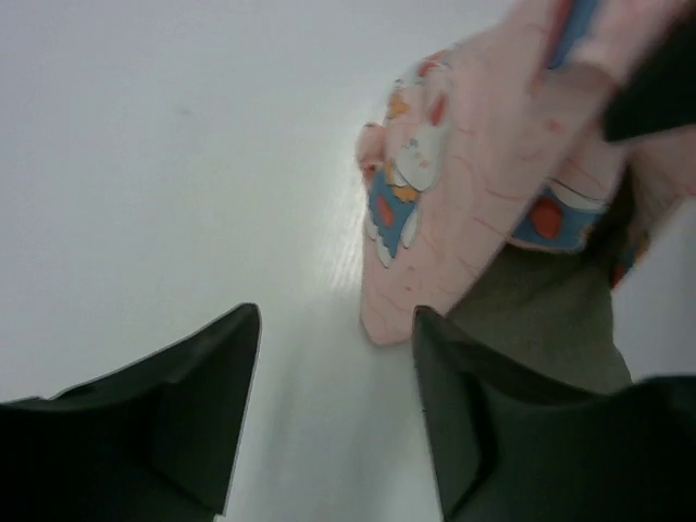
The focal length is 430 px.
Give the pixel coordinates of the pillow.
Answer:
(544,320)

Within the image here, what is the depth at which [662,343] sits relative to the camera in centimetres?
33.6

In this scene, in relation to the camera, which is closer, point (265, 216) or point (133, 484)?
point (133, 484)

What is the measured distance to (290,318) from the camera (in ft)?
1.158

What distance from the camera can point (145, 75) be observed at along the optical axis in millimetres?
386

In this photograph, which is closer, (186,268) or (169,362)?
(169,362)

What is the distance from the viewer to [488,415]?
6.8 centimetres

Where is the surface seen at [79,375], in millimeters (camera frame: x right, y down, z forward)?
(-220, 90, 361)

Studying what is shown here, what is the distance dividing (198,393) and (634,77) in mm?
127

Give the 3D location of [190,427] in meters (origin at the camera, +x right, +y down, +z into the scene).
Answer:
(-0.031, 0.033, 0.089)

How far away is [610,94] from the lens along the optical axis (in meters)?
0.111

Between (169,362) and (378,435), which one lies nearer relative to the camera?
(169,362)

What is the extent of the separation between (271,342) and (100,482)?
0.293 metres

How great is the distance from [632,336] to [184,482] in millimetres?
365

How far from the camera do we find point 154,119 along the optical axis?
1.250 feet

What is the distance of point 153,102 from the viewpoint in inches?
15.07

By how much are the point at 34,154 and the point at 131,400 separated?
41.9cm

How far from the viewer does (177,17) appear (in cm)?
39.0

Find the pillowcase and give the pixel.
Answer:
(468, 163)
